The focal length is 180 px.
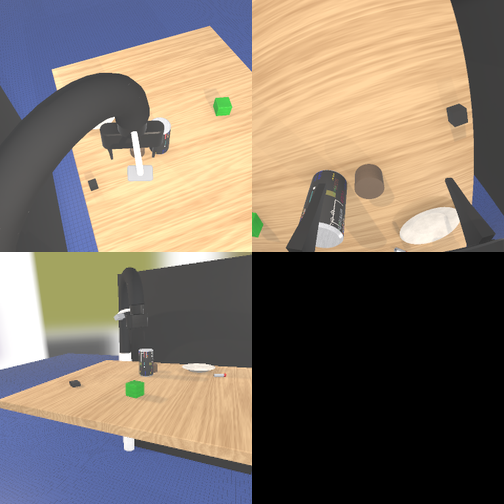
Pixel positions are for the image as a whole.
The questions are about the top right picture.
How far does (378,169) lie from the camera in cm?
30.7

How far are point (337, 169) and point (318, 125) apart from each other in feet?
0.293

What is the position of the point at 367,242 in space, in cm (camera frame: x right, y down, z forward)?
(-2.6, 30.4, 41.2)

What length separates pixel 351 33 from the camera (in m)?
0.225

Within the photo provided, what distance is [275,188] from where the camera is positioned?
0.319 metres

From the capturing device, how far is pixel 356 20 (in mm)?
218

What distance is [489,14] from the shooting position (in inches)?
15.05

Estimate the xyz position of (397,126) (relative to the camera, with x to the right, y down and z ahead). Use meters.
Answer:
(0.030, 0.000, 0.285)

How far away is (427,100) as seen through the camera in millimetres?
272

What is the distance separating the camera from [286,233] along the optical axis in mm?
384

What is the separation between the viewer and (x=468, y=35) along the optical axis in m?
0.543

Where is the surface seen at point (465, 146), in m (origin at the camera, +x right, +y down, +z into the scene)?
(0.163, 0.038, 0.313)

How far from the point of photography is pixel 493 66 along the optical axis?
1.555 ft
